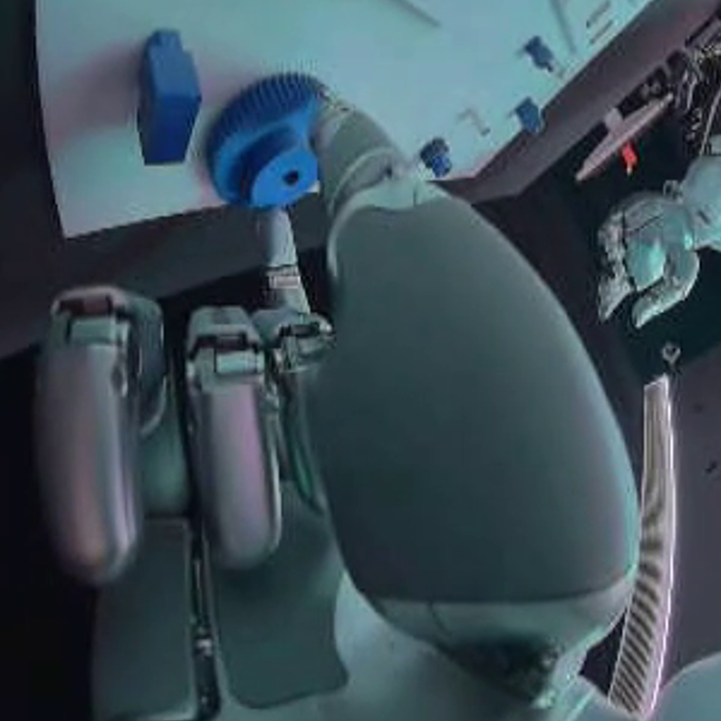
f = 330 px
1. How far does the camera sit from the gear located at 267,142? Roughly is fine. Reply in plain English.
The camera is separated from the gear located at 267,142 by 11cm.
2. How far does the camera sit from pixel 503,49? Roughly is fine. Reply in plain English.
The camera is separated from pixel 503,49 by 15cm.
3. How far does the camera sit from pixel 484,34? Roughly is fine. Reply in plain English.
The camera is separated from pixel 484,34 by 13cm.
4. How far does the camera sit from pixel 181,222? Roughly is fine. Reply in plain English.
The camera is separated from pixel 181,222 by 15cm.
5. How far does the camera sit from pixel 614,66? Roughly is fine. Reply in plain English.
The camera is separated from pixel 614,66 by 26cm.
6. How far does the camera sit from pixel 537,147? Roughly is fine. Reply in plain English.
The camera is separated from pixel 537,147 by 41cm.
